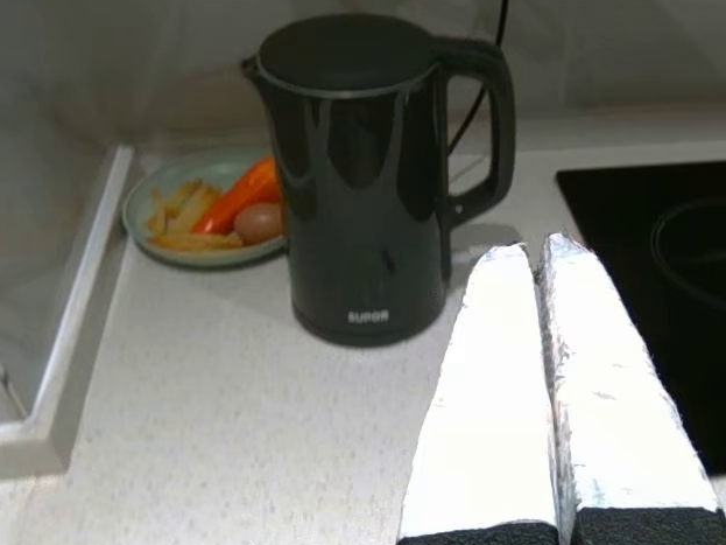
Estimate the distance between the camera and the spot at pixel 72,306. [inches]

26.4

Estimate the distance between the camera and the spot at pixel 322,231. [inches]

23.7

Estimate the distance between the camera and the spot at pixel 216,259. [inches]

29.4

Estimate the distance between the camera and the spot at pixel 301,474. [inches]

22.3

Estimate the distance between the camera and the spot at pixel 189,368. [inches]

25.9

Estimate the distance between the camera and the spot at pixel 168,191. [inches]

33.4

Tell me how far into the scene the spot at pixel 316,179 sits, measured from the camera. [inches]

22.6

Find the distance between the spot at pixel 189,368 and the spot at pixel 72,306. [inches]

4.3

